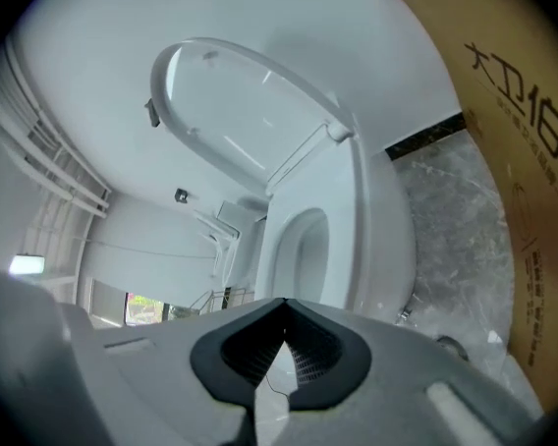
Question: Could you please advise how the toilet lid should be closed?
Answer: Hold it by its free edge and lower it slowly on its hinge so that it doesn't slam.

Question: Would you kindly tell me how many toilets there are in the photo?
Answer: One toilet.

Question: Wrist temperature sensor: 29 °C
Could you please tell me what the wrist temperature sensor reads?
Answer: 29 °C.

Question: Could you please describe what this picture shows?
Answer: A wide-angle view from a gripper shows a white toilet with its lid raised in a bathroom, with a brown cardboard box standing on the grey marbled floor to the right.

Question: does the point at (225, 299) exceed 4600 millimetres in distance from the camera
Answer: Nope

